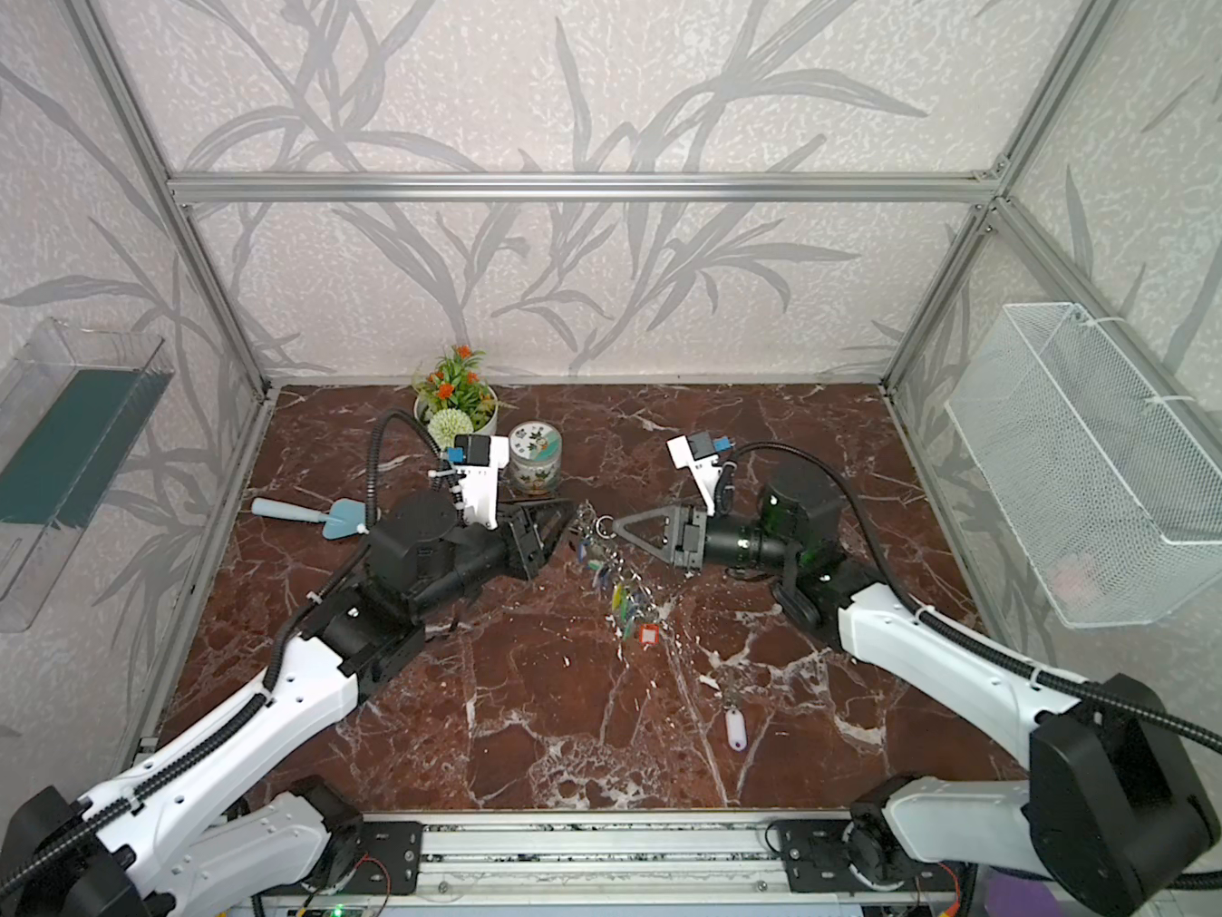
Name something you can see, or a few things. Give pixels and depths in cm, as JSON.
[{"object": "lilac key tag", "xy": [736, 727], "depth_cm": 84.9}]
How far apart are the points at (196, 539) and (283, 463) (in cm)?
17.7
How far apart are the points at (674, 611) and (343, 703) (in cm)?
54.5
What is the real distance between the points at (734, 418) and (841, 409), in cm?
20.2
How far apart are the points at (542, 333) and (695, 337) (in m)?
0.282
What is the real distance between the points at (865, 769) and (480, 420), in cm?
69.0
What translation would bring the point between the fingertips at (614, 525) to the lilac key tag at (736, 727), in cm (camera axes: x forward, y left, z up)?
10.6, -16.6, -27.0
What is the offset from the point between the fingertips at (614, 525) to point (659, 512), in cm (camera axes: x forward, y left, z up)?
-2.5, -4.6, 1.7
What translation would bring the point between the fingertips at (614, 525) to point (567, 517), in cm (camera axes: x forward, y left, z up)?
-4.4, 5.4, 1.4
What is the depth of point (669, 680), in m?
0.887
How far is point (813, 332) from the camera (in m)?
1.218
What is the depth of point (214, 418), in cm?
113.8
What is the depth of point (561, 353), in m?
1.249
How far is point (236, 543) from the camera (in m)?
1.023
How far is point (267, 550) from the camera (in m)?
1.020
